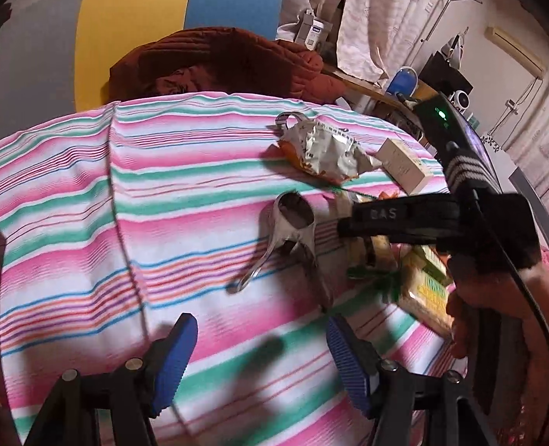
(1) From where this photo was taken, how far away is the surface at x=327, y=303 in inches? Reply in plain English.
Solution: Looks like 6.9 inches.
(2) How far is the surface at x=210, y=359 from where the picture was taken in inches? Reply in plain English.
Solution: Maybe 4.8 inches.
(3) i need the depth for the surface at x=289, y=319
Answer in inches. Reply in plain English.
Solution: Depth: 6.2 inches.
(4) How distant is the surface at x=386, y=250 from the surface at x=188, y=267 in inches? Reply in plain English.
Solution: Around 6.9 inches.
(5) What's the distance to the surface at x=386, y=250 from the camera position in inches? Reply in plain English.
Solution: I'd estimate 8.3 inches.
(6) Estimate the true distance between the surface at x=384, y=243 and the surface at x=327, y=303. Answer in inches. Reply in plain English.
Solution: They're about 3.5 inches apart.
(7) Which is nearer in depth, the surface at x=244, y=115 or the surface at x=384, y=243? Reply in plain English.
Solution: The surface at x=384, y=243 is in front.
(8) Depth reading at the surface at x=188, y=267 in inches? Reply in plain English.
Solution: It's about 6.1 inches away.
